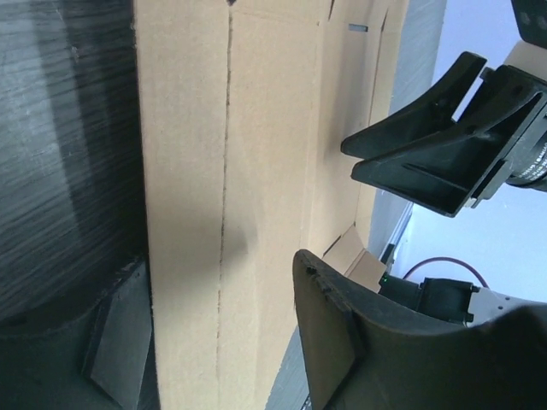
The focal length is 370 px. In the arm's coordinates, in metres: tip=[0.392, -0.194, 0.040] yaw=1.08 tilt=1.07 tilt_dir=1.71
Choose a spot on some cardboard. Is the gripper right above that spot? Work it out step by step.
Cardboard: at (263, 80)
Going straight down, the gripper lands at: (196, 243)
Gap right in the picture: about 0.055 m
Gap up in the picture: about 0.066 m
Picture right, in the arm's axes = (cos(yaw), sin(yaw)) = (cos(1.08), sin(1.08)) = (0.471, 0.882)
Picture up, in the arm's axes = (-sin(yaw), cos(yaw)) = (-0.882, 0.471)
Move = gap right * picture right + gap up * picture up = 0.055 * (0.471, 0.882) + 0.066 * (-0.882, 0.471) = (-0.032, 0.080) m
New position = tip + move = (0.392, -0.194) + (-0.032, 0.080) = (0.360, -0.114) m
Length of the move = sqrt((-0.032)^2 + 0.080^2) = 0.086 m
Lined up (within 0.02 m)? 0.086 >= 0.02, so no
